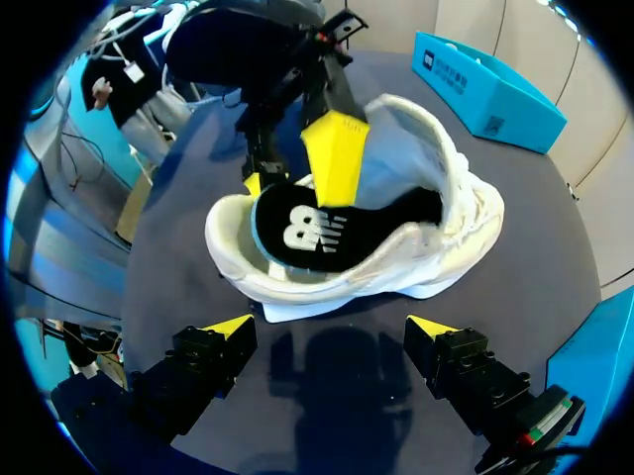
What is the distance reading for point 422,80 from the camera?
1.294ft

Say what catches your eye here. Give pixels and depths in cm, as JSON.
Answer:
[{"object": "shoe", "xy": [446, 233], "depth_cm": 10.9}]

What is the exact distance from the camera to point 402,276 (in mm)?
135

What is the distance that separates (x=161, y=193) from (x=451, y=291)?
470 millimetres

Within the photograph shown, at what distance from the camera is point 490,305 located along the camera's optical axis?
0.18m

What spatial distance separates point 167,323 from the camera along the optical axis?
19.3 cm

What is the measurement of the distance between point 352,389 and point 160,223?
354 mm

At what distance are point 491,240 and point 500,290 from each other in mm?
79

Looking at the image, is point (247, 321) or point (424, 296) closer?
point (247, 321)

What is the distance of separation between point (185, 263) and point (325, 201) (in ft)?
0.76

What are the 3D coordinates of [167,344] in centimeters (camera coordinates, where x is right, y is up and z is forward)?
(-20.8, -12.9, 18.1)

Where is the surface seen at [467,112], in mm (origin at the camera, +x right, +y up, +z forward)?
(270, 261, 286)

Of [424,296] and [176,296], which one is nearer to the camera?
[424,296]

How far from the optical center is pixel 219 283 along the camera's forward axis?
0.697 feet

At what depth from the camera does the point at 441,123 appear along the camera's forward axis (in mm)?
307

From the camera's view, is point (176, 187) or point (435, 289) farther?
point (176, 187)

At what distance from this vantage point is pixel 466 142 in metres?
0.28

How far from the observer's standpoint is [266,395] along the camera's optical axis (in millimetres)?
163
